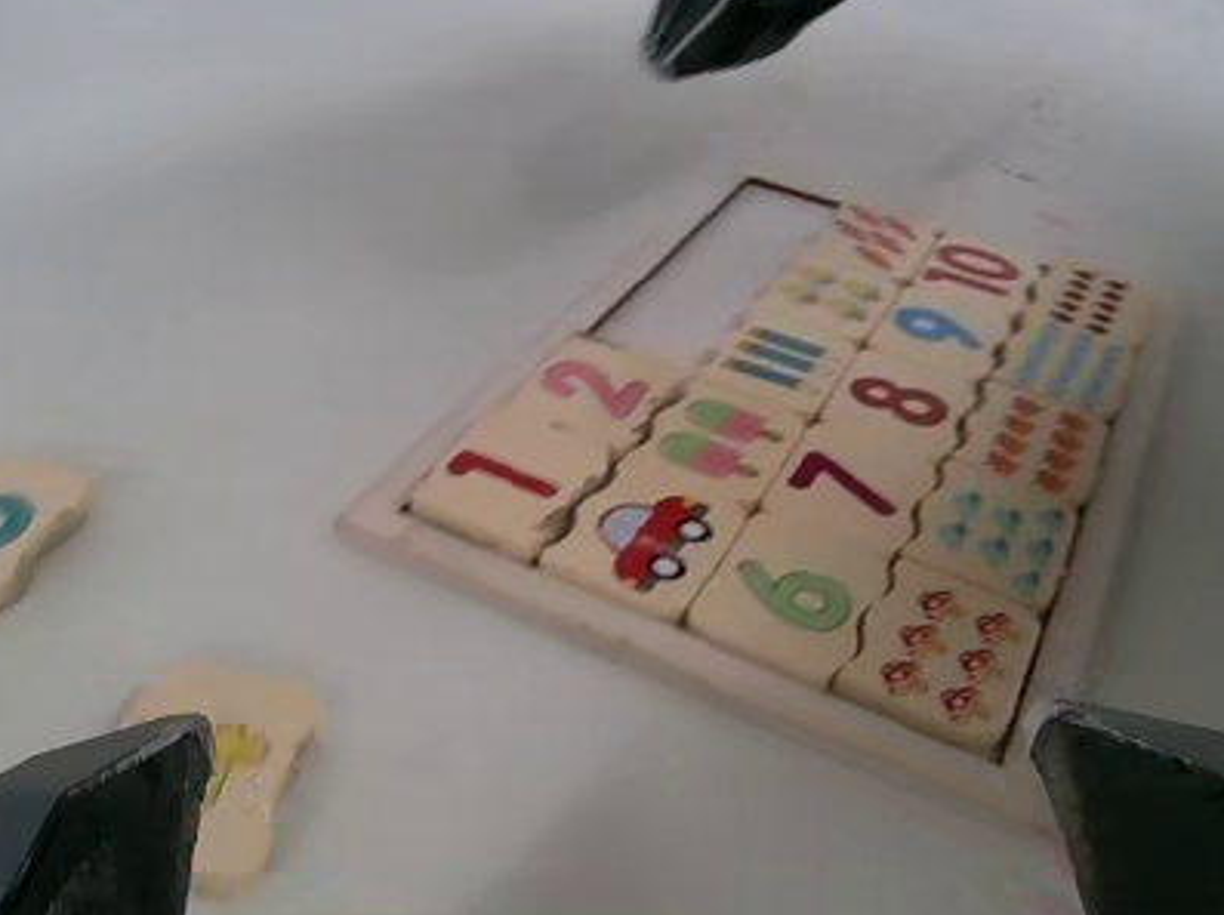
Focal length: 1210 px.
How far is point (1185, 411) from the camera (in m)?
0.280
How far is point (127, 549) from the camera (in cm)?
21.7
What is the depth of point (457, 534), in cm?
22.5
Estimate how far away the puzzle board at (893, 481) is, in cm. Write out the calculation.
Physical span ≈ 12.6 cm
Endpoints: (539, 350), (1114, 564)
Apparent span = √((1114 − 539)² + (564 − 350)²) = 614 px
Depth = focal length × physical span ÷ apparent span = 1210 × 12.6 ÷ 614 = 24.8 cm
